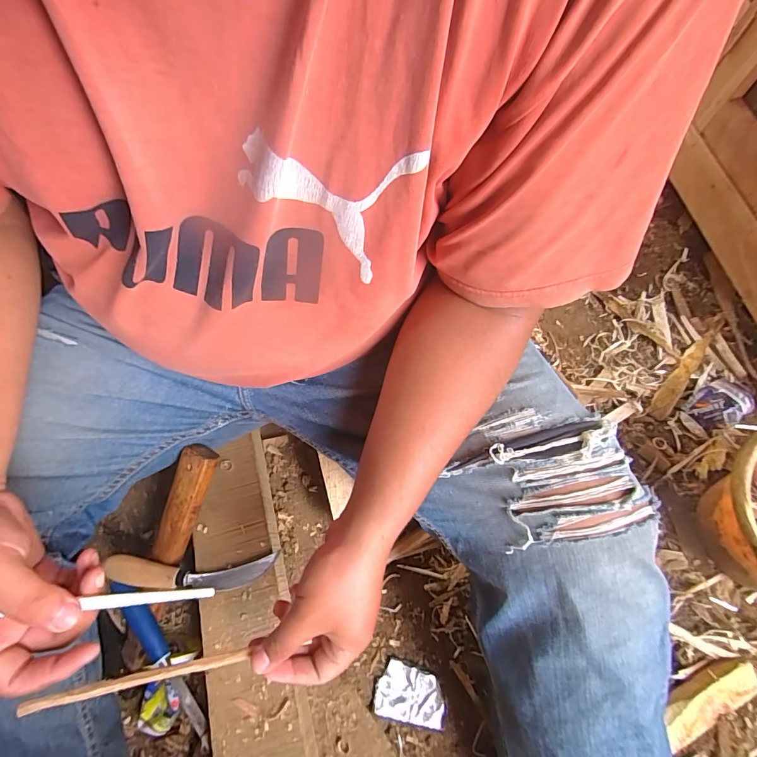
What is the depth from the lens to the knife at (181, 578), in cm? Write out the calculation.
Edges: (103, 568), (273, 566)
Actual size parallel to the image plane ≈ 19.4 cm
Size in pixels = √((273 − 103)² + (568 − 566)²) = 170 px
Focal length ≈ 400 px
Depth = focal length × actual size ÷ size in pixels = 400 × 19.4 ÷ 170 = 45.6 cm
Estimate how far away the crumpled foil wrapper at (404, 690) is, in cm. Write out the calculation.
Edges: (373, 689), (445, 705)
Actual size parallel to the image plane ≈ 9.3 cm
Size in pixels = √((445 − 373)² + (705 − 689)²) = 74 px
Depth = focal length × actual size ÷ size in pixels = 400 × 9.3 ÷ 74 = 50.3 cm
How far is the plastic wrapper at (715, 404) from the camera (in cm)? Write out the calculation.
Edges: (739, 383), (702, 427)
Actual size parallel to the image plane ≈ 9.5 cm
Size in pixels = √((739 − 702)² + (427 − 383)²) = 57 px
Depth = focal length × actual size ÷ size in pixels = 400 × 9.5 ÷ 57 = 66.7 cm
